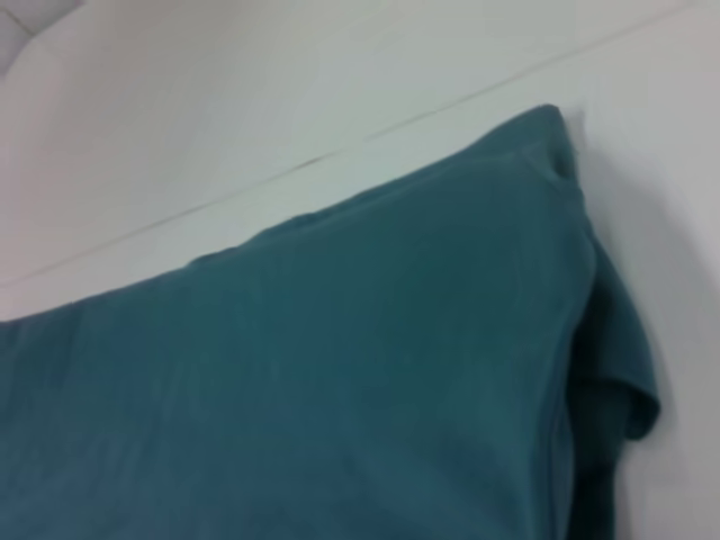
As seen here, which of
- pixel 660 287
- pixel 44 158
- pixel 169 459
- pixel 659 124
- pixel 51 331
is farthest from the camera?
pixel 44 158

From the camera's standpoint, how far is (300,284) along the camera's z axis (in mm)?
341

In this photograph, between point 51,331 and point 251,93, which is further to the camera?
point 251,93

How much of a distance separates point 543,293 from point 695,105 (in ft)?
0.393

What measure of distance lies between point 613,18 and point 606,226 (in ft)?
0.448

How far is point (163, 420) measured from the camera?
14.43 inches

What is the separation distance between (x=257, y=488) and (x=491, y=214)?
0.157 meters

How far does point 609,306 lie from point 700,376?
3.8 centimetres

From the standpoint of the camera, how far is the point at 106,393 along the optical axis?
1.348 ft

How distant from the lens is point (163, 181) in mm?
554

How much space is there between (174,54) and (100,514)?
49.7 cm

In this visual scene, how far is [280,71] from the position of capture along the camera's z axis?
1.797ft

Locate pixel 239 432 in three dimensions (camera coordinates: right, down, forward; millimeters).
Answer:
(-61, 76, 325)

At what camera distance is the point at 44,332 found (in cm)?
48.7

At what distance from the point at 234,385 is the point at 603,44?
0.256 m

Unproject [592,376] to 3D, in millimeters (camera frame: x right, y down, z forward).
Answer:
(80, 37, 243)

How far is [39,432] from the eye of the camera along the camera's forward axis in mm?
433

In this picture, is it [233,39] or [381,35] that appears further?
[233,39]

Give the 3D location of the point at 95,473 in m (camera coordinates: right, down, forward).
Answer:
(-0.150, 0.111, 0.381)

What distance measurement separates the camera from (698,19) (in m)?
0.327

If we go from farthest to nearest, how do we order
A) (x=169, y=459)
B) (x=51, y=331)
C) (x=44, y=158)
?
1. (x=44, y=158)
2. (x=51, y=331)
3. (x=169, y=459)

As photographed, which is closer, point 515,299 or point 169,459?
point 515,299

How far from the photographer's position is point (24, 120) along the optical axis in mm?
880
